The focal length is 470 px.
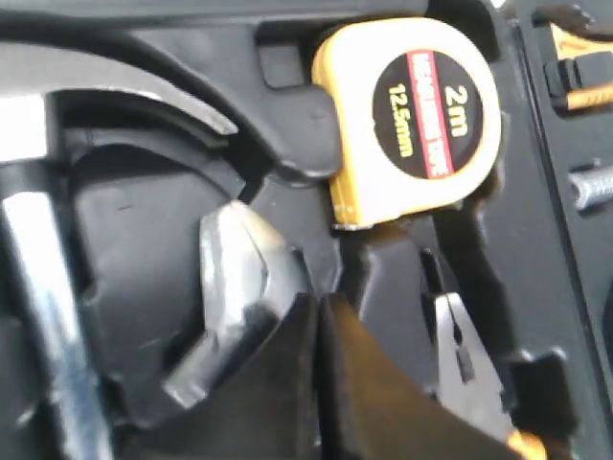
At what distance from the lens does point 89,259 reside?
0.10 meters

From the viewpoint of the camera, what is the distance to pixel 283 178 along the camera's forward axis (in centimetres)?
12.6

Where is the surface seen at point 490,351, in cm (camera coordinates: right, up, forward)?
(6.1, -4.6, 15.9)

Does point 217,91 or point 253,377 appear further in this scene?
point 217,91

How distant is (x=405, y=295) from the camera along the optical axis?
0.14 metres

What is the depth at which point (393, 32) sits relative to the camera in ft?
0.43

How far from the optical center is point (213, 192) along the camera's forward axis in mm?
114

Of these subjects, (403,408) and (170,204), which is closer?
(403,408)

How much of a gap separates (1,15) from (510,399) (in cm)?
18.0

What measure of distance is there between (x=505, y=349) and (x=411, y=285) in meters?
0.04

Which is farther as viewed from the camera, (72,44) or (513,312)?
(513,312)

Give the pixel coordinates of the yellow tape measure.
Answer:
(412, 115)

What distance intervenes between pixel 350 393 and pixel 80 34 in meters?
0.09

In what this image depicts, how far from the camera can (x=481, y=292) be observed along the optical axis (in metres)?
0.15

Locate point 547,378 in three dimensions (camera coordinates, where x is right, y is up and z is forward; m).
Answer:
(0.081, -0.056, 0.161)

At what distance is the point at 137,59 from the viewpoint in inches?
4.32

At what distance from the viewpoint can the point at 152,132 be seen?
120 mm

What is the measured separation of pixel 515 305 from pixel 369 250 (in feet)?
0.18
